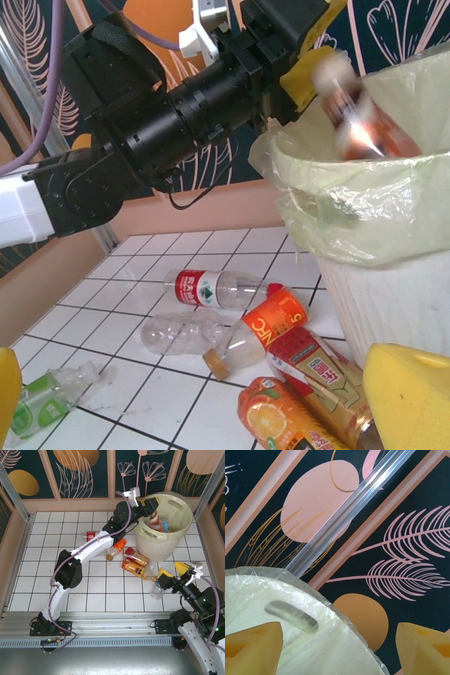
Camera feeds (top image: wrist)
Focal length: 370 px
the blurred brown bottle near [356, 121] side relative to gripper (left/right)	right
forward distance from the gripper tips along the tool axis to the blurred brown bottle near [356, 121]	0.227 metres
